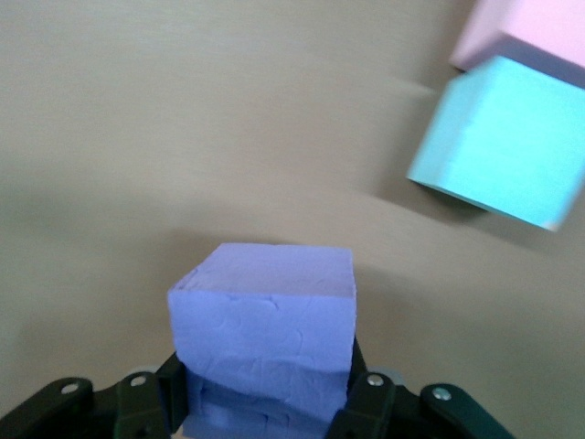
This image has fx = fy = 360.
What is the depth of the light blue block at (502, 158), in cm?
15.3
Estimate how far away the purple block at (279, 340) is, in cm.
11.9
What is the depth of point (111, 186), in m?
0.23
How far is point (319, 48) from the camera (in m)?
0.21
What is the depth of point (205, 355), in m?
0.12
